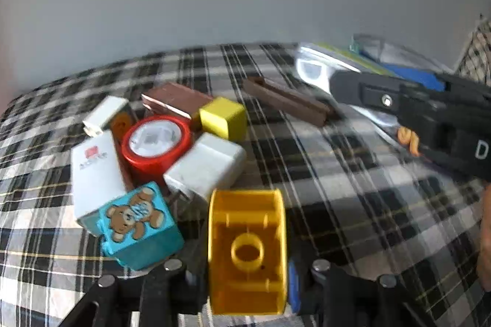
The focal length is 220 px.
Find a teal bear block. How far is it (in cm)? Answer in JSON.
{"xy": [140, 226], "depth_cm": 10.2}
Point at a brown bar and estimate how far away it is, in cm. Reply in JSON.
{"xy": [287, 99], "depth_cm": 21.3}
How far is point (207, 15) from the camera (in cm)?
31.8
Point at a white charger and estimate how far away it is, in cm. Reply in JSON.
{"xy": [206, 169], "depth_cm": 14.2}
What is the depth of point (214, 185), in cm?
13.5
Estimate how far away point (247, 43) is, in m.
0.37
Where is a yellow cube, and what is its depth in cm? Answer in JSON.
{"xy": [222, 118], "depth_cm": 16.5}
